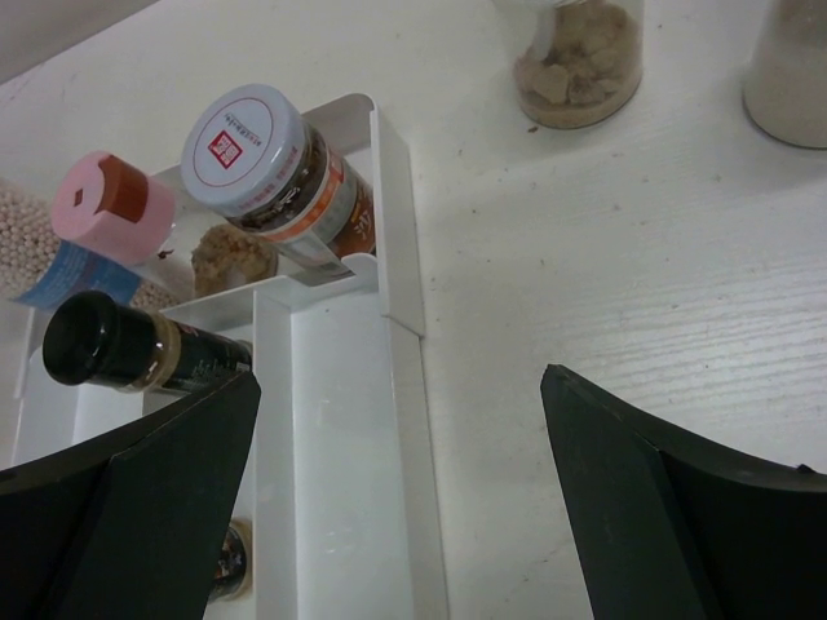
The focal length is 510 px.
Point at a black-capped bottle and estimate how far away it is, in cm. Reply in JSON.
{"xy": [97, 339], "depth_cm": 20.4}
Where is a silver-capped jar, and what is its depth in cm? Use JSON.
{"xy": [247, 144], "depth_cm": 21.8}
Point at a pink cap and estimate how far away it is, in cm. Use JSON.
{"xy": [110, 199], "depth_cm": 22.8}
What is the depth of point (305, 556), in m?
0.256
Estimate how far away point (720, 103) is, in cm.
24.2
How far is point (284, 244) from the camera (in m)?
0.252
